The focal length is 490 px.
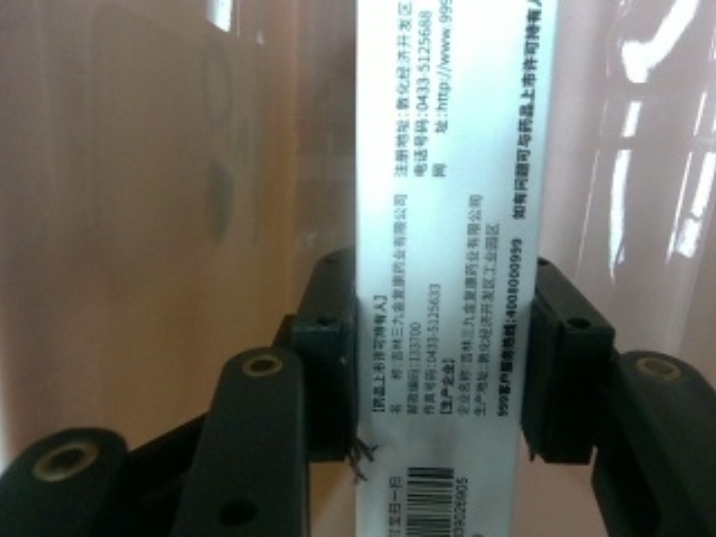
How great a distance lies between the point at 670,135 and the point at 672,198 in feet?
0.069

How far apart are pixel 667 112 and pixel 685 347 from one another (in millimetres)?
85

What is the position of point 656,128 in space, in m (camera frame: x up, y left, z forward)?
(0.046, -0.098, 0.154)

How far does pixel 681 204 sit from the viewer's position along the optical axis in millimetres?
159

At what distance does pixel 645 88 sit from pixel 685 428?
0.434 feet

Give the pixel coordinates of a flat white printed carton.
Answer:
(446, 278)

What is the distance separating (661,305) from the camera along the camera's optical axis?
0.169 metres

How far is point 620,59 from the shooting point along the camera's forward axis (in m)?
0.150

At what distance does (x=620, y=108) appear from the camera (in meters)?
0.154

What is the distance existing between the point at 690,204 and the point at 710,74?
41 millimetres

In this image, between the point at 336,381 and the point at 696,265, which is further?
the point at 696,265

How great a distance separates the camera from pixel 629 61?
0.492ft

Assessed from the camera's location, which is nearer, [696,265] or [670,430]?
[670,430]

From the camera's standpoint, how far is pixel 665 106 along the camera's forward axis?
152mm

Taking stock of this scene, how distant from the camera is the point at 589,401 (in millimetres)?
74

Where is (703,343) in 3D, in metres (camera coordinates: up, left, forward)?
(-0.027, -0.126, 0.169)

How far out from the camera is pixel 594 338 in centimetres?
7.2

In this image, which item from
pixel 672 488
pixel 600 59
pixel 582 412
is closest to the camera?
pixel 672 488
